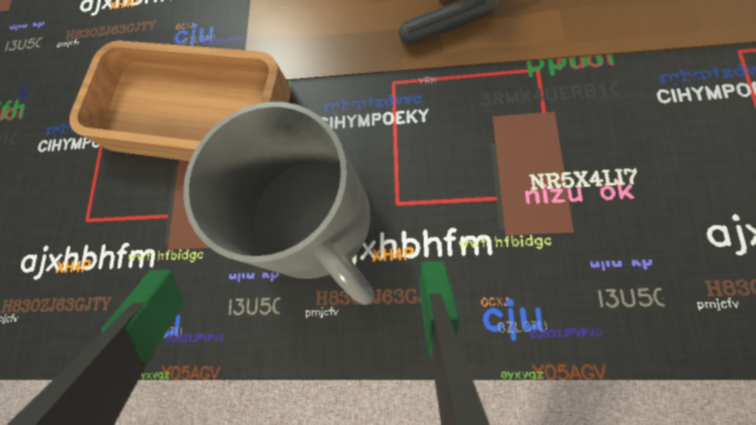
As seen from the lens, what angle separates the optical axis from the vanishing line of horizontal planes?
about 73 deg
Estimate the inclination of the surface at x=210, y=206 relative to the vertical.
about 0 deg
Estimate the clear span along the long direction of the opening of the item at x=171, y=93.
about 14.6 centimetres
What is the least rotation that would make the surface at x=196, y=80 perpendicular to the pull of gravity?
about 0 deg
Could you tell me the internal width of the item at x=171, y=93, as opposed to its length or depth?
about 7.1 centimetres
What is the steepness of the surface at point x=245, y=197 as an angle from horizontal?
about 90 deg
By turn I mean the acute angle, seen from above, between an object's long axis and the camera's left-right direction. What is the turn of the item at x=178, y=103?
about 10 deg
